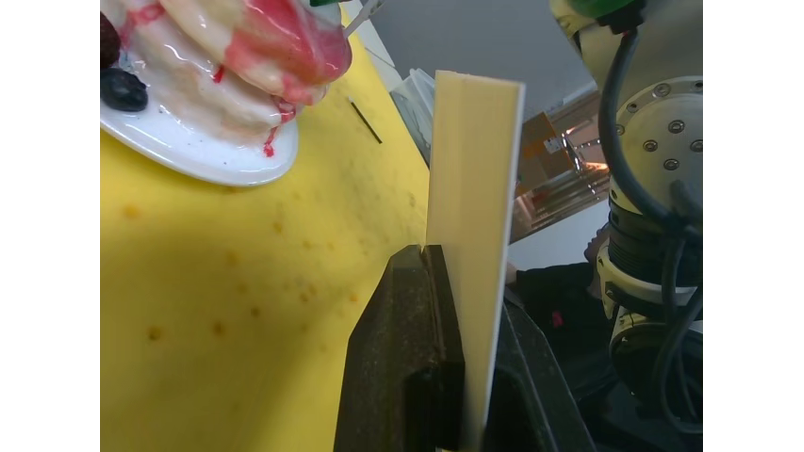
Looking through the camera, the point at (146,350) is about 100 millimeters away.
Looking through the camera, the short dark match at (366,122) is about 321 millimeters away.
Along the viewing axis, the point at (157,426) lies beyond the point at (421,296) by 26 millimeters.
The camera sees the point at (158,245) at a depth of 118 millimeters.
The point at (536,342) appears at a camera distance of 67 millimeters.
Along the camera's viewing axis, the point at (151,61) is 120 millimeters out.
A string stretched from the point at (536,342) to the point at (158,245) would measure 115 millimeters.
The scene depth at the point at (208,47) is 118 millimeters.
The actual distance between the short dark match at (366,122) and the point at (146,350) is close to 257 millimeters.
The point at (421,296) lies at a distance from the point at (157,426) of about 80 millimeters.
